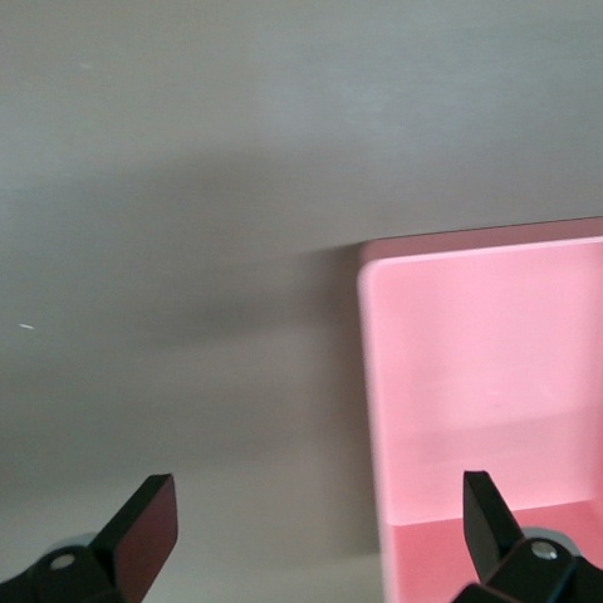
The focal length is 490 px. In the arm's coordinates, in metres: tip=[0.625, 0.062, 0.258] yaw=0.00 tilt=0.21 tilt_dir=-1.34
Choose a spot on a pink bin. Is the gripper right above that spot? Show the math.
Pink bin: at (538, 351)
Going straight down, the gripper lands at: (320, 279)
Error right in the image ~ 0.197 m
Error up in the image ~ -0.075 m
Image right, in the arm's axes = (cos(yaw), sin(yaw)) = (cos(0.00), sin(0.00)) = (1.000, 0.000)
Image up, in the arm's axes = (-sin(yaw), cos(yaw)) = (0.000, 1.000)
Move = error right * image right + error up * image up = 0.197 * (1.000, 0.000) + (-0.075) * (0.000, 1.000) = (0.197, -0.075) m
Target = tip + move = (0.625, 0.062) + (0.197, -0.075) = (0.822, -0.013) m
Distance to move = sqrt(0.197**2 + (-0.075)**2) = 0.211 m
Lined up (within 0.02 m)? 0.211 >= 0.02, so no
